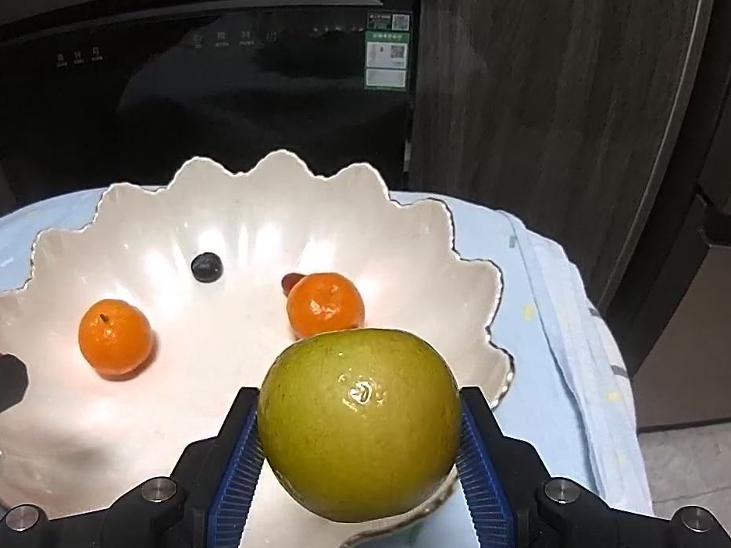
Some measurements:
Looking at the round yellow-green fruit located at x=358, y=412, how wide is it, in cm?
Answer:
roughly 4.2 centimeters
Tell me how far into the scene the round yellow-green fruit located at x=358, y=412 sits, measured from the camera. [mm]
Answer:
88 millimeters.
